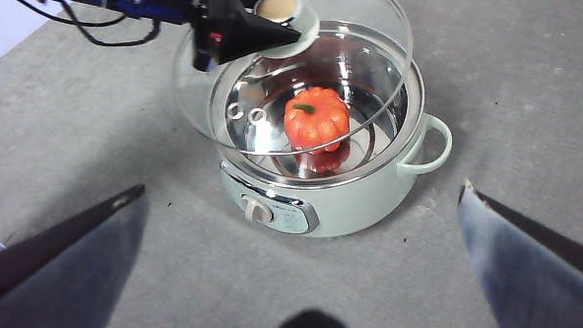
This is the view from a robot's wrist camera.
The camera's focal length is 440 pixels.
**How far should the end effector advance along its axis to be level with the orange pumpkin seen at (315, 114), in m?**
0.355 metres

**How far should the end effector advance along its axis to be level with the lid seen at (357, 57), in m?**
0.412 metres

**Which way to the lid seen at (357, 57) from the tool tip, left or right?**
Right

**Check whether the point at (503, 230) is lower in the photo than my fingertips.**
Yes

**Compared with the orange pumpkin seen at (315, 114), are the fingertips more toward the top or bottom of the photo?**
Bottom

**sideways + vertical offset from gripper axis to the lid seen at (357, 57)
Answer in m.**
Right: 0.065 metres, down: 0.063 metres

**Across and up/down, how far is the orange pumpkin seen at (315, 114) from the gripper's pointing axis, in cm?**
Right: 1.3 centimetres, down: 11.5 centimetres

